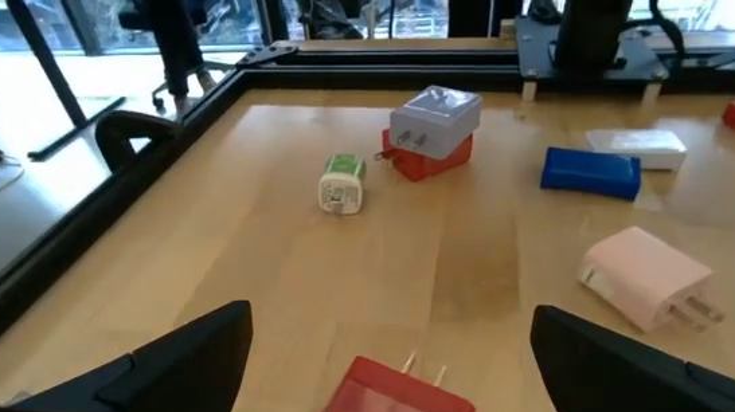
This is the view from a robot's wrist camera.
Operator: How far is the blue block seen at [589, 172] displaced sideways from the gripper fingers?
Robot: right 154 millimeters
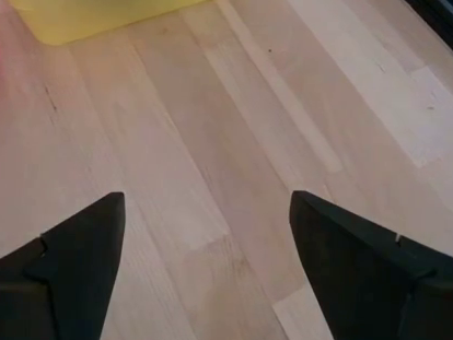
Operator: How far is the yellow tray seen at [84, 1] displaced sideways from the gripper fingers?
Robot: left 78 millimeters
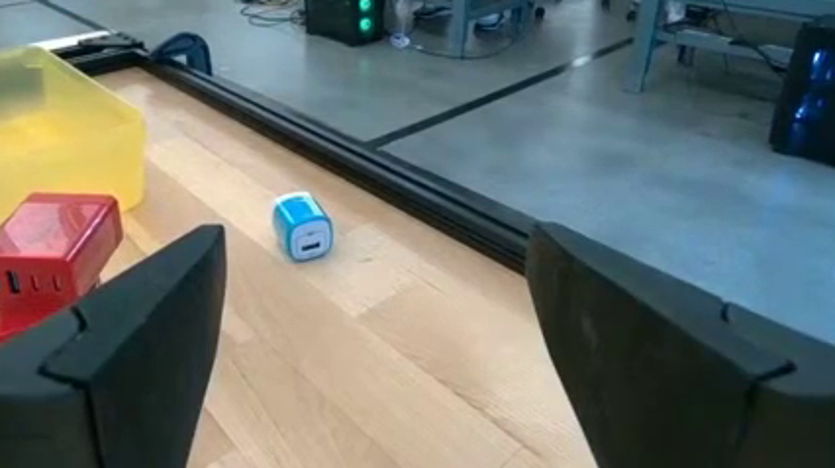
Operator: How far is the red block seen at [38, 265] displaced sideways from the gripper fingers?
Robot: left 130 millimeters
